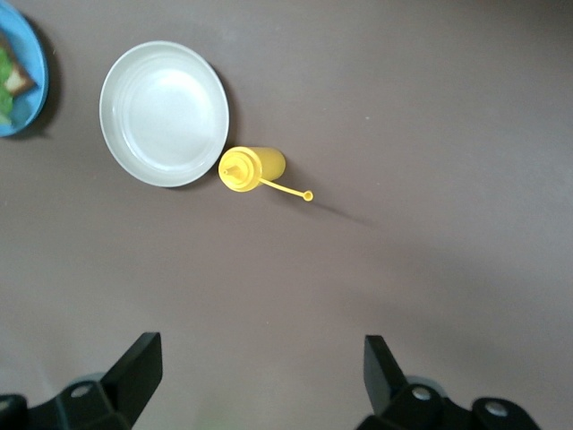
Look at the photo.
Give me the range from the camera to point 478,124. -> 44.1 centimetres
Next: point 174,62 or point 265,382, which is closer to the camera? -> point 174,62
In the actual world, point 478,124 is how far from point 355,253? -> 23.5 centimetres
